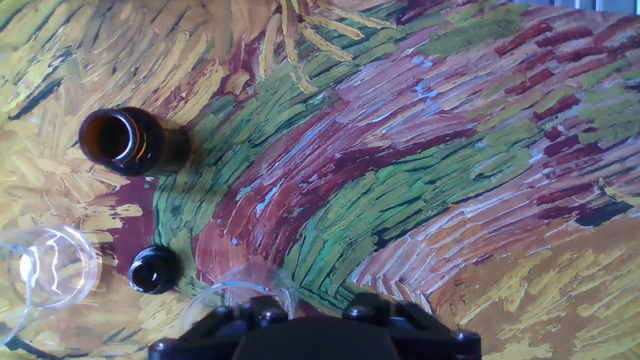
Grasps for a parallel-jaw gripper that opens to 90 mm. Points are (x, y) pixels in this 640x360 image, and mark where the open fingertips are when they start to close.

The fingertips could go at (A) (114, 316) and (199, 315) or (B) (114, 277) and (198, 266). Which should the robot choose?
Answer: B

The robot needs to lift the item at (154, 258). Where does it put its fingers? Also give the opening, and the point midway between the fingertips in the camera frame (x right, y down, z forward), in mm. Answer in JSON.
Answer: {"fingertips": [[111, 275], [201, 268]], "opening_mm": 83, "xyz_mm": [-154, 89, 420]}

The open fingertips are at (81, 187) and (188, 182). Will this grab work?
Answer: No

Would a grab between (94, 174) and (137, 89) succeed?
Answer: Yes

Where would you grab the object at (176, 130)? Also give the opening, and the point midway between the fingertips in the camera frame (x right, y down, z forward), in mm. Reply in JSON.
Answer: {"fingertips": [[121, 189], [141, 95]], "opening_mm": 76, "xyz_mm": [-152, -26, 360]}

